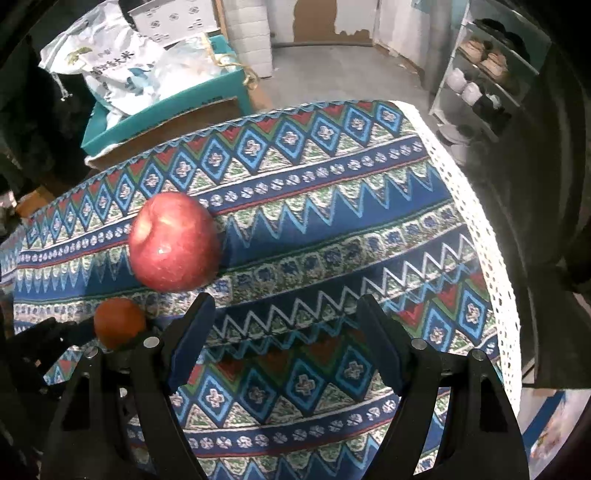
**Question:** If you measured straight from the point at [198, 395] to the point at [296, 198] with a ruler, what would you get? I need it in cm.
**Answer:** 18.6 centimetres.

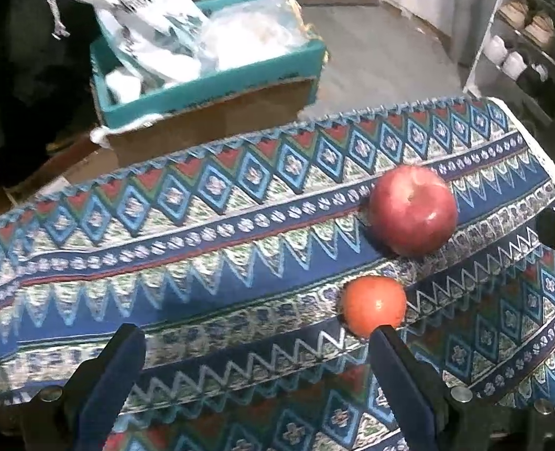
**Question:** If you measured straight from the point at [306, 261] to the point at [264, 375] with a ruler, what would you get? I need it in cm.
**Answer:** 9.4 centimetres.

